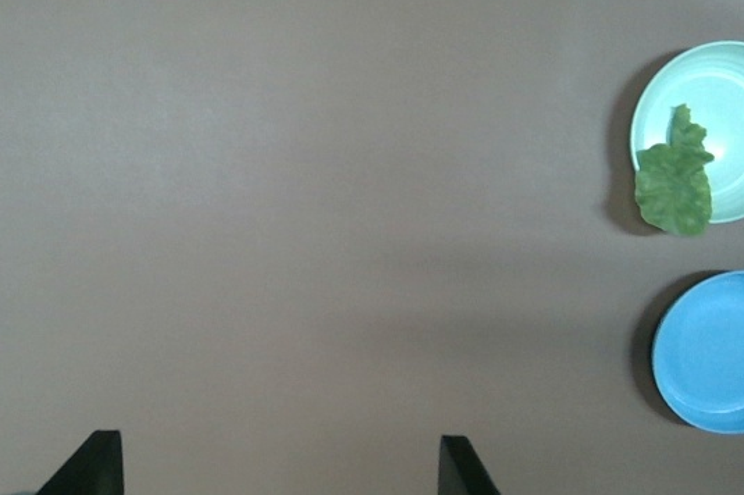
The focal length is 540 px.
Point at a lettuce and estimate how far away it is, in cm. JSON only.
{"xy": [675, 202], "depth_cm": 60.4}
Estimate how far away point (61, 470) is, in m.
0.12
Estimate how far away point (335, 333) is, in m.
0.65
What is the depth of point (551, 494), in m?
0.68
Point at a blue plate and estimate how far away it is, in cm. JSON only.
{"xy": [705, 338], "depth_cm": 64.5}
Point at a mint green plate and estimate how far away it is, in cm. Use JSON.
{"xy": [711, 78], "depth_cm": 60.7}
